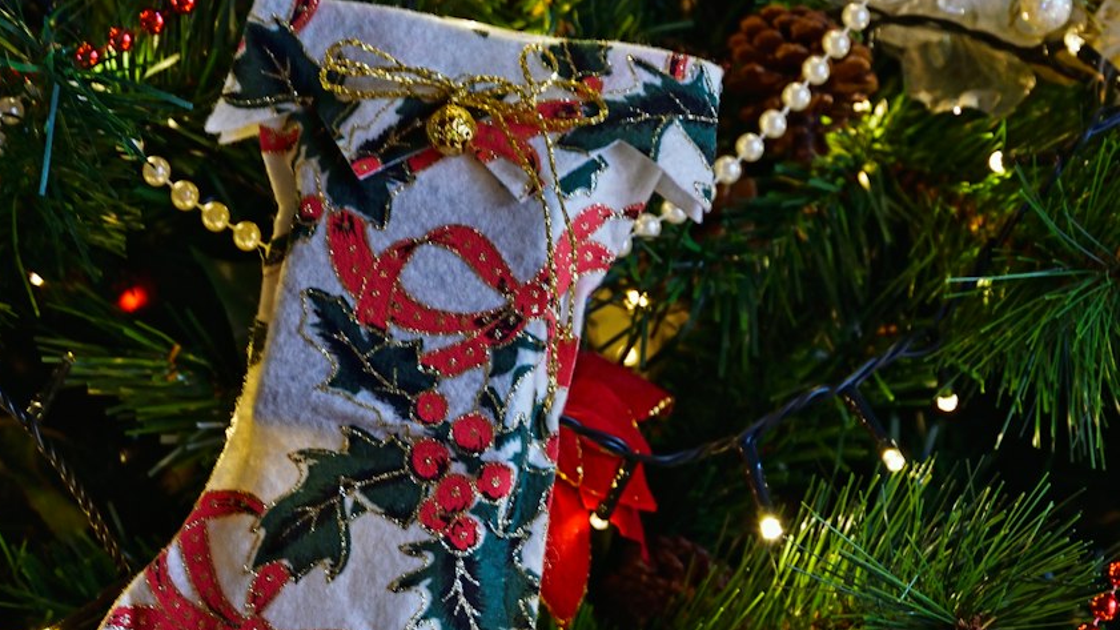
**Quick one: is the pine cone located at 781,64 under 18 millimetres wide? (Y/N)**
N

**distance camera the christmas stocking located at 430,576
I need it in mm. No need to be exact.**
577 millimetres

